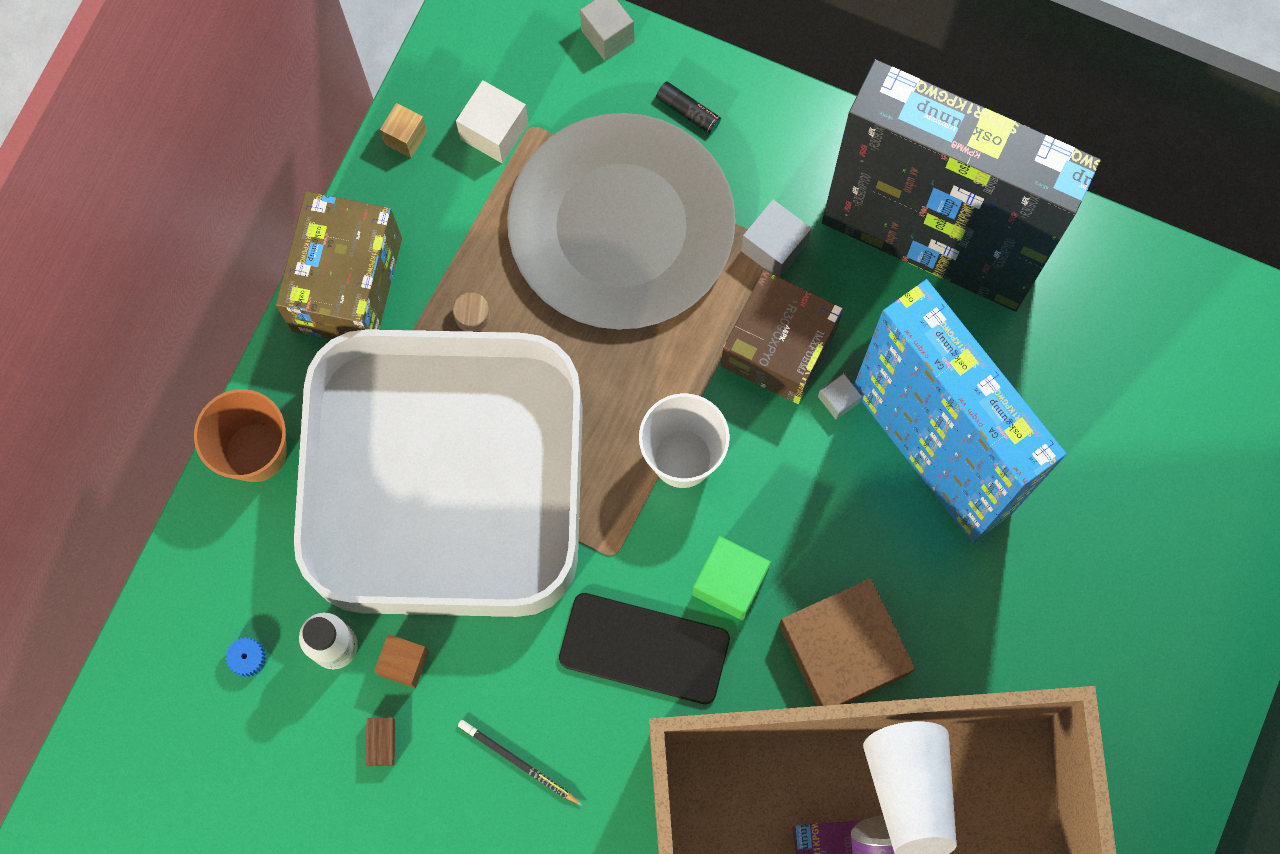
Query: The plate at x=621, y=221 to the box at x=781, y=336, how far, in feet?
Result: Just about 0.7 ft.
Query: Work out how far pixel x=940, y=714 is from the camera's viewpoint. (Unit: feet)
Result: That's 6.0 ft.
Query: How far does the camera sit from the cube at x=492, y=121, in feet?
Result: Close to 6.7 ft.
Query: So how far away from us is pixel x=894, y=600 in this picture, in feet?
Result: About 6.5 ft.
Query: Is the box at x=781, y=336 nearer than 14 ft to the camera or not?
Result: yes
Query: What's the distance to the plate at x=621, y=221 from the camera position, in feet?
Result: 6.8 ft or so.
